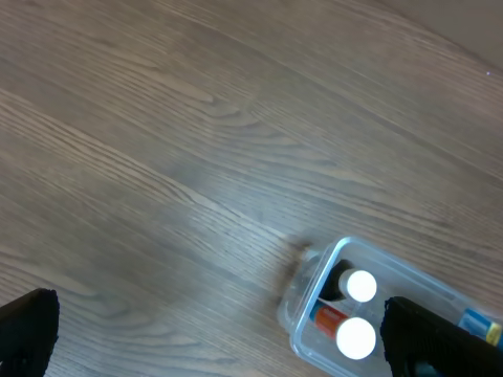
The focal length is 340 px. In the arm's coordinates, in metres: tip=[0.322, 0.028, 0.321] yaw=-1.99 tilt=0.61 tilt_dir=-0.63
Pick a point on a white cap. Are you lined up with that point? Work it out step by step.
White cap: pixel (356, 334)
Spot straight below the gripper: (180, 252)
Error right in the image ≈ 0.149 m
Error up in the image ≈ -0.064 m
Image right, in the arm's axes = (cos(yaw), sin(yaw)) = (cos(-1.99), sin(-1.99)) = (-0.407, -0.913)
Image up, in the arm's axes = (-sin(yaw), cos(yaw)) = (0.913, -0.407)
Move = error right × image right + error up × image up = 0.149 × (-0.407, -0.913) + (-0.064) × (0.913, -0.407) = (-0.119, -0.110) m
New position = tip + move = (0.322, 0.028) + (-0.119, -0.110) = (0.203, -0.082) m
Distance to move = √((-0.119)² + (-0.110)²) = 0.162 m
Lined up (within 0.02 m)? 0.162 ≥ 0.02, so no
